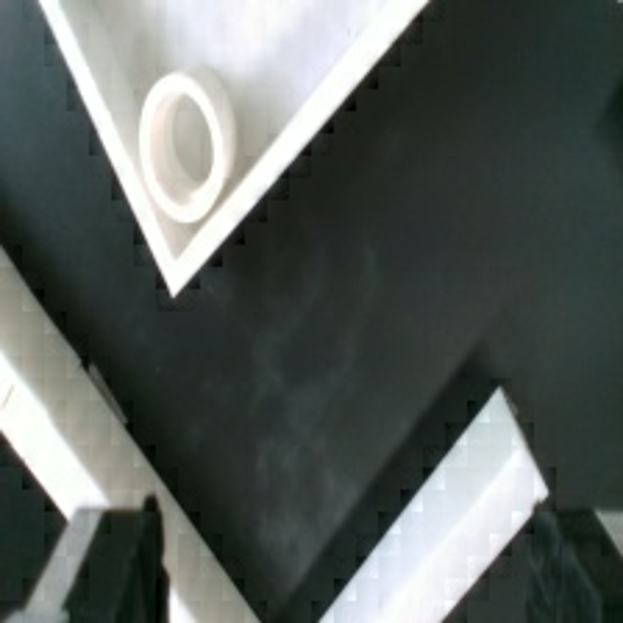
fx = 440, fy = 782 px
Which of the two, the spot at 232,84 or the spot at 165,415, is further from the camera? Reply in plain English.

The spot at 165,415 is the more distant one.

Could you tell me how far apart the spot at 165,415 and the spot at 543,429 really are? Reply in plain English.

Looks like 19.3 cm.

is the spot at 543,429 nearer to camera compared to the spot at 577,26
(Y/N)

N

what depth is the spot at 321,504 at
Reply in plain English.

It's 23.6 cm away.

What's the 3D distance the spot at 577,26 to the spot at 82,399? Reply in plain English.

approx 24.2 cm

